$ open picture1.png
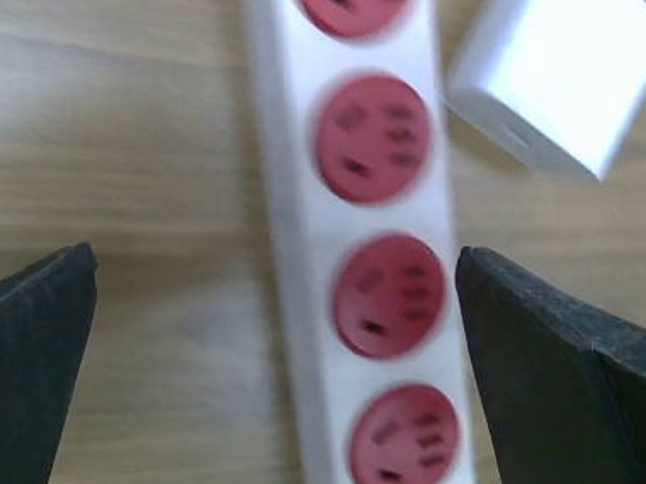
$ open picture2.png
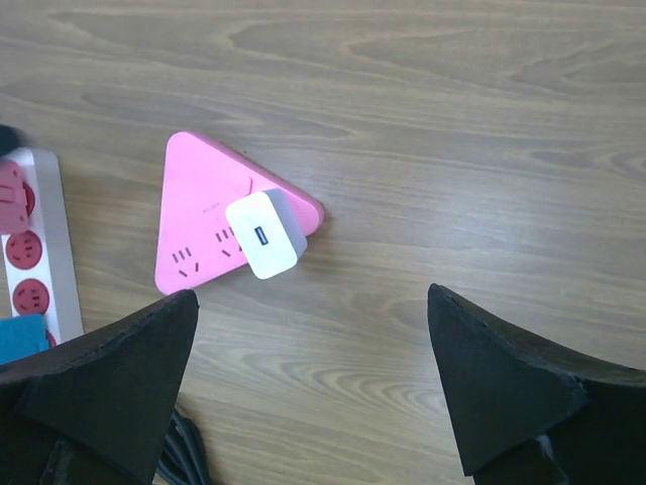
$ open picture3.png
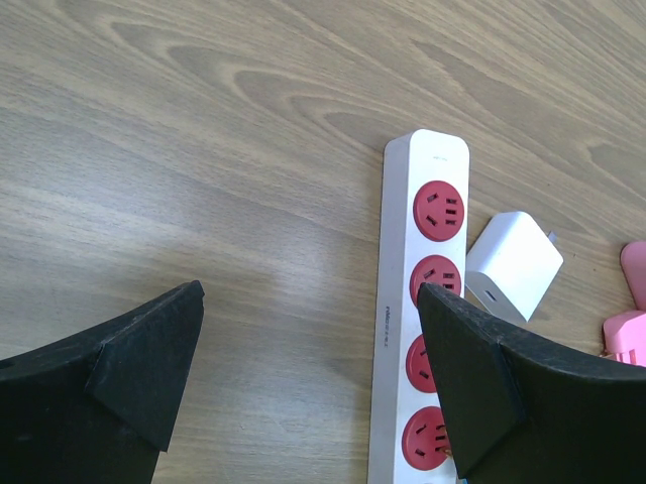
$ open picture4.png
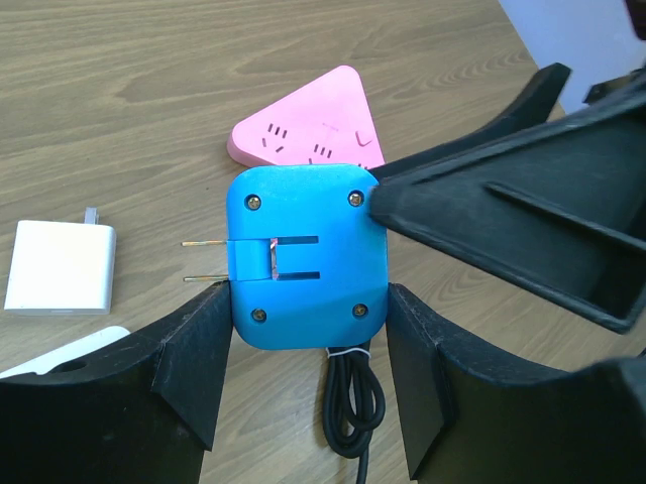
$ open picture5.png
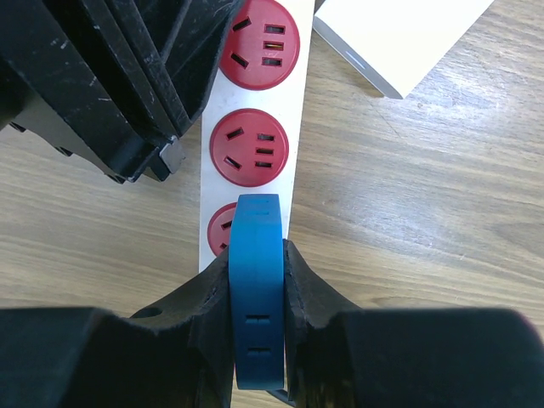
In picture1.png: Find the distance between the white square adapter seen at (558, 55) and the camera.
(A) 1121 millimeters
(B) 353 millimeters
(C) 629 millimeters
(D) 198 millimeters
(D)

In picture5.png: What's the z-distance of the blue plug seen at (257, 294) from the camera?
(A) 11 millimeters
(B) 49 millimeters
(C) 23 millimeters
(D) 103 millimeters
(D)

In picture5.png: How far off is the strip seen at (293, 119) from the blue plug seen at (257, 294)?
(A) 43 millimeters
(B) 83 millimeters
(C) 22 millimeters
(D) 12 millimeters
(B)

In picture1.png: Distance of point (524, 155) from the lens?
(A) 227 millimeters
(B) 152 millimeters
(A)

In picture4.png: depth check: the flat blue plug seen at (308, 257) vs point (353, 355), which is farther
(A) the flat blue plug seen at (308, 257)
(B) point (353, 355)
(B)

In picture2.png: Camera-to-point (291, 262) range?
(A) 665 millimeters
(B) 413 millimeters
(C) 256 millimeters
(C)

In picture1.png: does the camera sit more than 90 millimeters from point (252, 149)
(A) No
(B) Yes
(B)

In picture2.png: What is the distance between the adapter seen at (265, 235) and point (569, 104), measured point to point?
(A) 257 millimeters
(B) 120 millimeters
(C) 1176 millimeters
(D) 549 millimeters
(A)

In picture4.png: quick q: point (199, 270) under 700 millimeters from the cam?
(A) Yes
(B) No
(A)

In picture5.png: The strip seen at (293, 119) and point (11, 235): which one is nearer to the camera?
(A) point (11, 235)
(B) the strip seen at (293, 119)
(B)

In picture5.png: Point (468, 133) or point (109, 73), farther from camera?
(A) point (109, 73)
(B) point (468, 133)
(B)

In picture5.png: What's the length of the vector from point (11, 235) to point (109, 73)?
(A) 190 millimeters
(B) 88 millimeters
(A)

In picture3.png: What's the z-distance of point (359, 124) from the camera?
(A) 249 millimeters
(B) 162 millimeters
(A)

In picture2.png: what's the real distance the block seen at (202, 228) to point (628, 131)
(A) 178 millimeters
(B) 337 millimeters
(B)

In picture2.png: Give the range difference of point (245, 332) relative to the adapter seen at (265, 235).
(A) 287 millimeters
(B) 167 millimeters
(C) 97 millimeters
(C)

